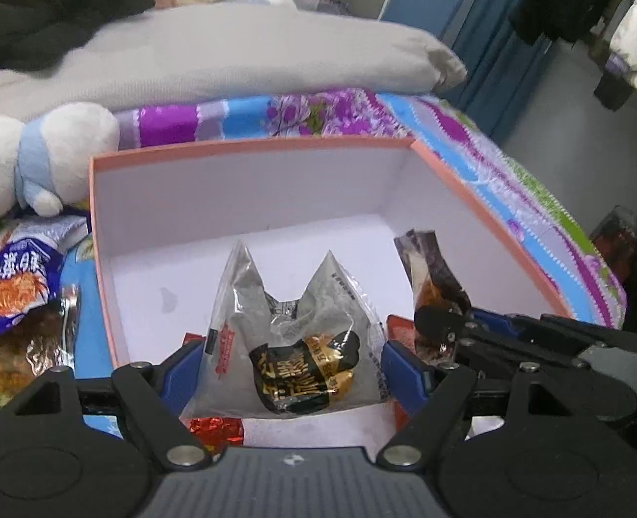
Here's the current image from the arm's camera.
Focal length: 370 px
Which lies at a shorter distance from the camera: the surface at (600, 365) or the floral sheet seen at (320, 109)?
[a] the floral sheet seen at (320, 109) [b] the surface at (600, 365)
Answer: [b]
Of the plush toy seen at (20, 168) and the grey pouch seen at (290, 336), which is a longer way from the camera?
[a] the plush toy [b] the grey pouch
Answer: [a]
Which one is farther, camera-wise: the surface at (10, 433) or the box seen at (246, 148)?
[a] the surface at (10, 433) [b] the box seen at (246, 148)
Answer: [b]
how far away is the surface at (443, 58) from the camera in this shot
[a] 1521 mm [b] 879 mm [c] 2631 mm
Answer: [b]
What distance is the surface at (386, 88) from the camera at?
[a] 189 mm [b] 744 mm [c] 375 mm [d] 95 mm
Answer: [b]
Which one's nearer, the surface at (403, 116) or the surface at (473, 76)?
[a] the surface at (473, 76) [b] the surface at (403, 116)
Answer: [b]
